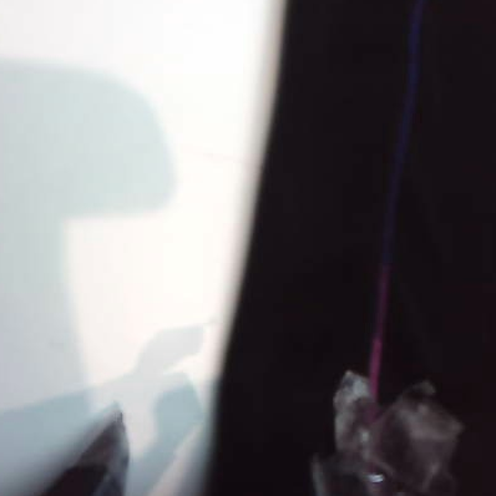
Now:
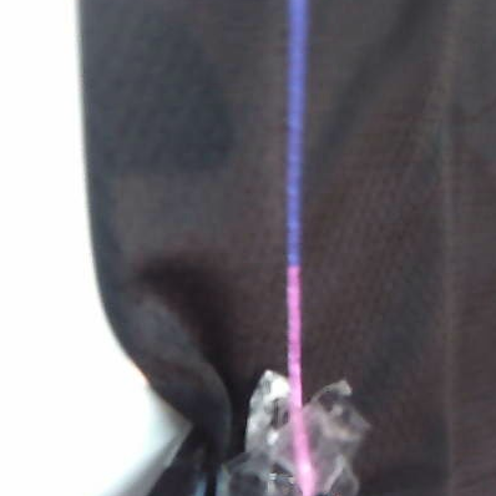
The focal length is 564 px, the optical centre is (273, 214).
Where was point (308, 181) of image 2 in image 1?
[392, 247]
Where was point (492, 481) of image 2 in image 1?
out of view
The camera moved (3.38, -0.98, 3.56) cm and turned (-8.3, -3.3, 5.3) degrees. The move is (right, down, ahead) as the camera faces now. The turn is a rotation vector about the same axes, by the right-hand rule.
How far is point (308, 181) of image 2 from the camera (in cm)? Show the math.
Same point in image 1: (392, 247)
Lens distortion: small
Corrected for the turn = (392, 247) rotated by (8.3, 3.3, -5.3) degrees = (426, 152)
Shift in x = 426 - 308 = 118 px
Pixels from centre = 426 - 273 = 153 px
Depth = (focal length × move right - pixels from centre × move ahead) / shift = (564 × 3.38 - 153 × 3.56) / 118 = (1906.32 - 544.68) / 118 = 1361.64 / 118 = 11.5 cm
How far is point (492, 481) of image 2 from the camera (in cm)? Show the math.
Same point in image 1: out of view, so can't triangulate
Estimated depth ≈ 16.6 cm
